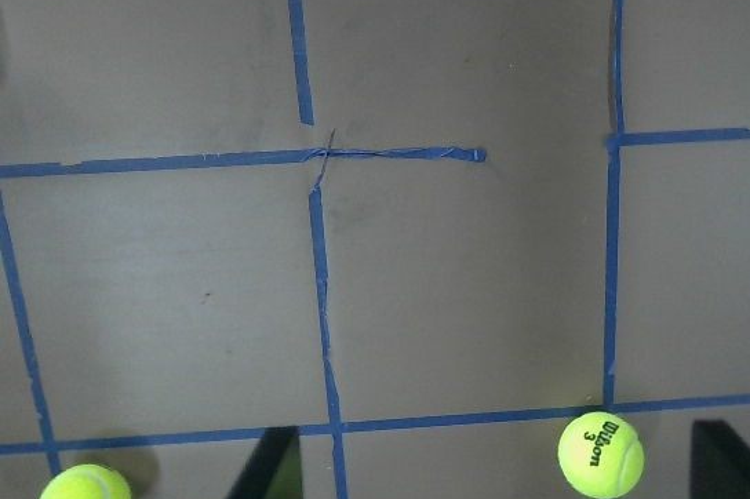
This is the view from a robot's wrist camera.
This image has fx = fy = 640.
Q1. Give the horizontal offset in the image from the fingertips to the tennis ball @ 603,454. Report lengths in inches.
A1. 4.4 in to the right

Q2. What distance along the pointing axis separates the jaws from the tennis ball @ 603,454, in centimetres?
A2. 33.3 cm

